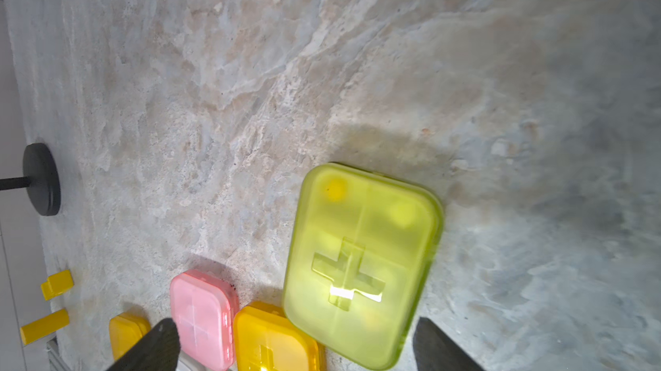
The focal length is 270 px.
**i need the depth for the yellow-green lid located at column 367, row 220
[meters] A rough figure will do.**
It's about 0.14 m away.

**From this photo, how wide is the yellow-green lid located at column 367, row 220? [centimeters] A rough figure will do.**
Something like 7 cm.

